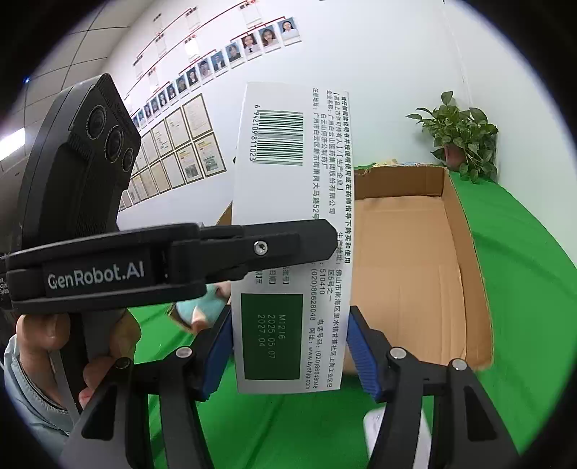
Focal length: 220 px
Okay, the surface at (444,152) versus the surface at (461,294): which one's closer to the camera?
surface at (461,294)
Which is the more faraway one, the surface at (394,277) or the surface at (227,113)?
surface at (227,113)
For this image, is the surface at (325,65) less than 40 cm away from the camera? True or false?
false
Length of the straight line joining the surface at (394,277) and the surface at (461,294)? Measure in cm. Number only.
10.6
Check the photo: how much farther is the surface at (239,109) than the surface at (271,66)? Measure in cm. Number only.
22.4
What's the 3D distance the surface at (271,66) to the surface at (227,113)? Measure in cm. Number only.
42.8
What's the distance between the surface at (325,65) and the surface at (444,152)? Measure in cm. Number only.
74.3
